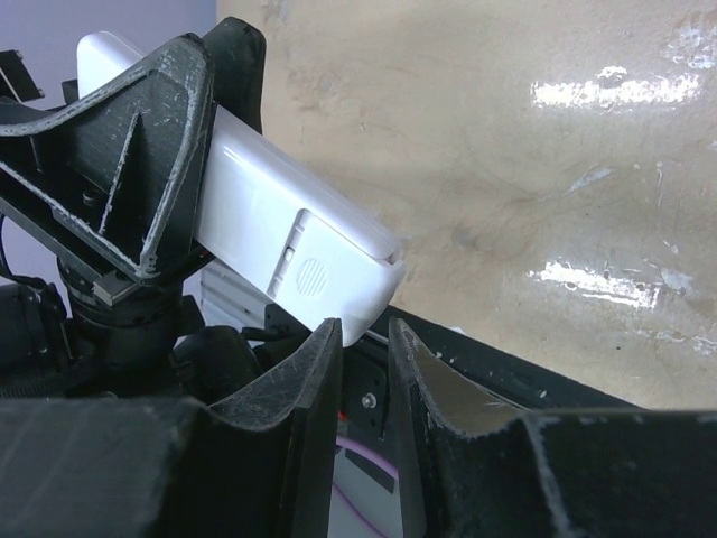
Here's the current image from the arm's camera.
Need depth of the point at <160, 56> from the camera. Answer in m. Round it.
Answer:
0.12 m
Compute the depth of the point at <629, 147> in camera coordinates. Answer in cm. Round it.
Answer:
23 cm
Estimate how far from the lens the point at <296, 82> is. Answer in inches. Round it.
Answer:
17 in
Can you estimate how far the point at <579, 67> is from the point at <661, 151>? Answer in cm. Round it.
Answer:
6 cm
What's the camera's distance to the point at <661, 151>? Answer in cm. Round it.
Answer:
22 cm
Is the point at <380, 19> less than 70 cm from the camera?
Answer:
yep
